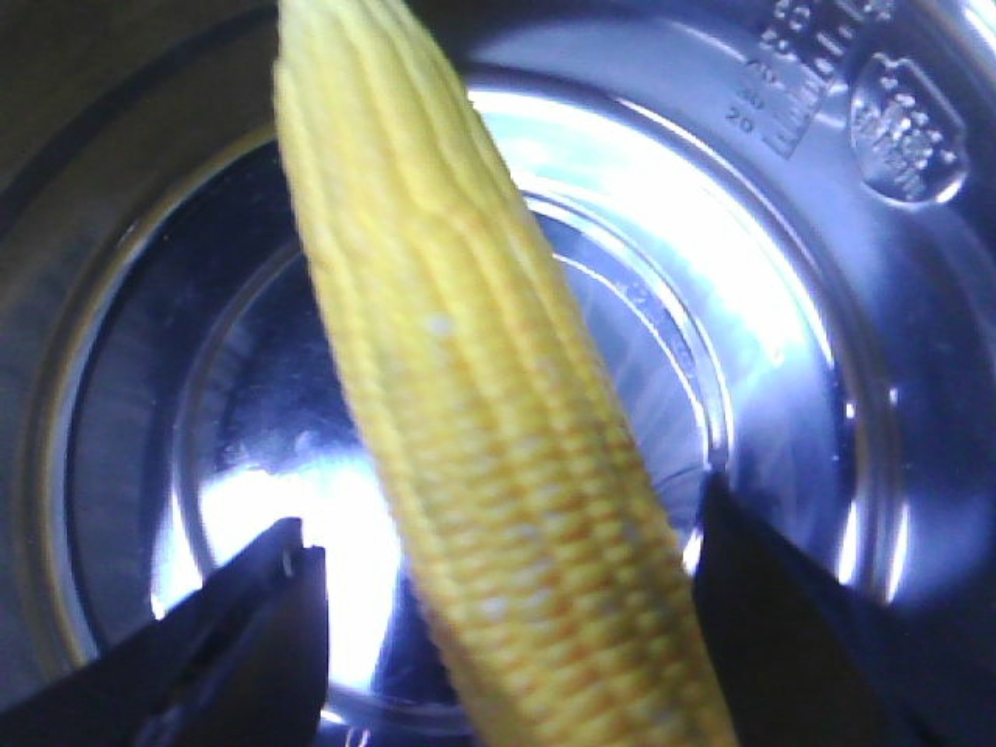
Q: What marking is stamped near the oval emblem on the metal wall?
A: A numbered measuring scale
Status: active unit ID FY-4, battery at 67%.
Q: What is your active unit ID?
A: My active unit ID is FY-4.
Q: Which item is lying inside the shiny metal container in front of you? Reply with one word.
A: Corn
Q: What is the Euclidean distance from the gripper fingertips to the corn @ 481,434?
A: approximately 2.5 centimeters
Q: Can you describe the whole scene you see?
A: I'm looking down into a shiny, round metal container with bright reflections on its base. A yellow ear of corn stretches across the middle of the view, and the dark fingers of my gripper show at the lower left and lower right. Some raised markings are visible on the container's wall at the upper right.
